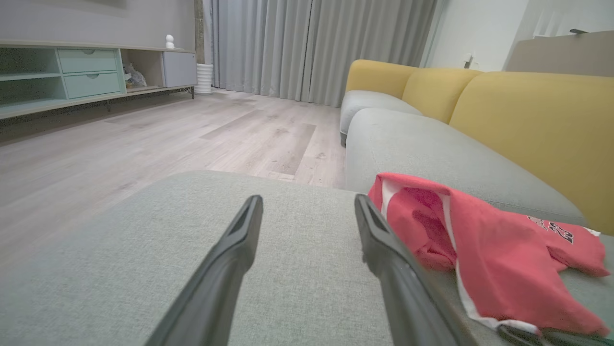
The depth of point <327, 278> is 219 mm.
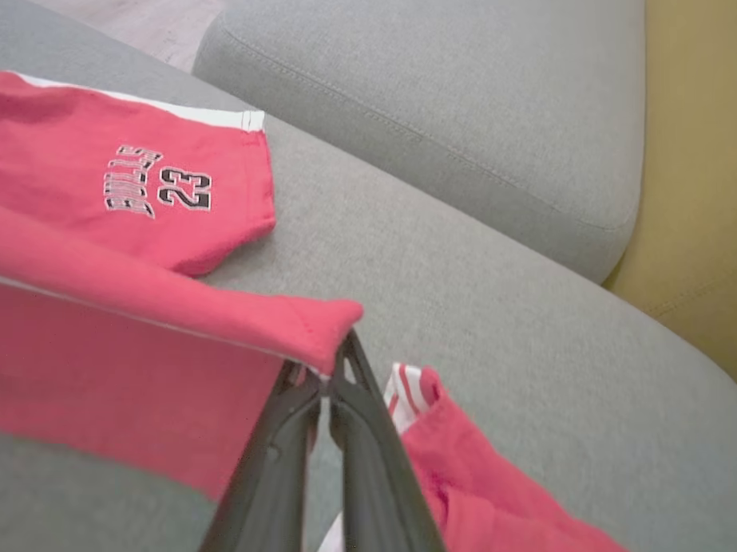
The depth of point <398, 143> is 434 mm.
